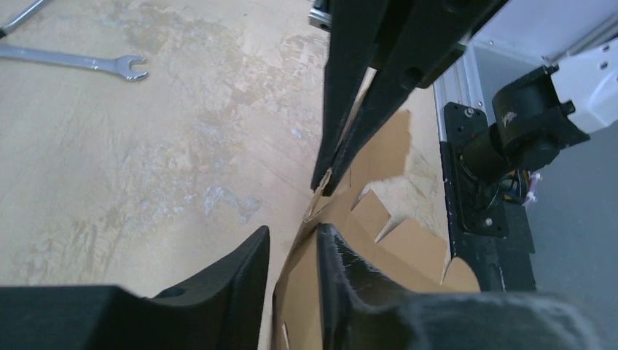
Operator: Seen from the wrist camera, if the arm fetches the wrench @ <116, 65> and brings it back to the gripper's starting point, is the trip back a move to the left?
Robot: no
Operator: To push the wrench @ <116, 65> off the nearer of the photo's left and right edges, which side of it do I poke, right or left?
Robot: right
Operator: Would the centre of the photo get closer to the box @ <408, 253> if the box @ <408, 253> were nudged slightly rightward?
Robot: no
